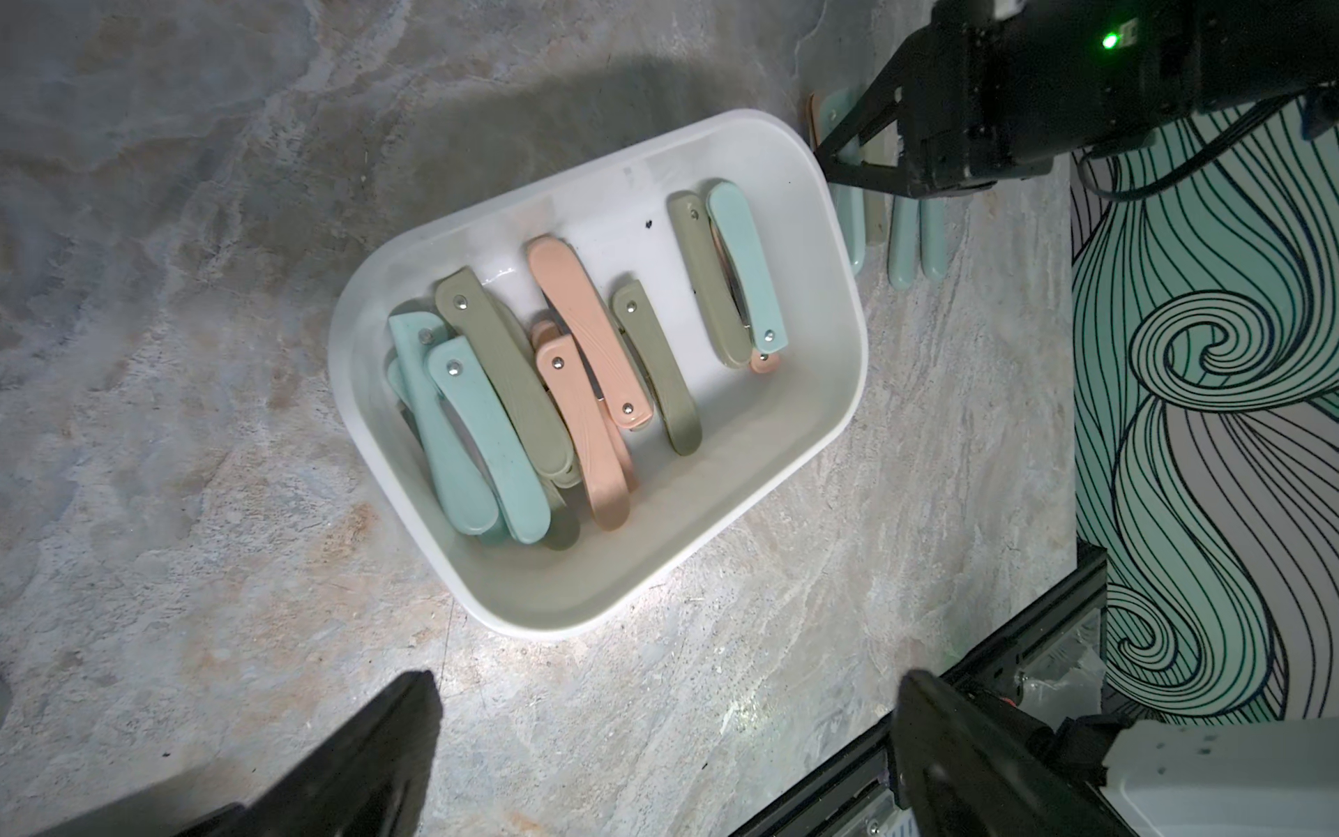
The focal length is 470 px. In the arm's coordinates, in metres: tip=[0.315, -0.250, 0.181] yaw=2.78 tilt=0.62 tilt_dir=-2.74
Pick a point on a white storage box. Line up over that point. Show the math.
White storage box: pixel (532, 591)
Where the gripper would land: (521, 522)
Offset right in the image ≈ 0.002 m
Offset up in the image ≈ -0.028 m
Image right, in the arm's axes = (cos(yaw), sin(yaw)) = (cos(2.78), sin(2.78)) = (-0.935, 0.354)
Image up, in the arm's axes = (-sin(yaw), cos(yaw)) = (-0.354, -0.935)
Move = offset right · image right + offset up · image up = 0.002 · (-0.935, 0.354) + (-0.028) · (-0.354, -0.935) = (0.008, 0.027) m
Goal = tip + move = (0.315, -0.250) + (0.008, 0.027) = (0.323, -0.223) m
Length of the move = √(0.008² + 0.027²) = 0.028 m
Lined up before the move (within 0.02 m)? 0.028 ≥ 0.02, so no
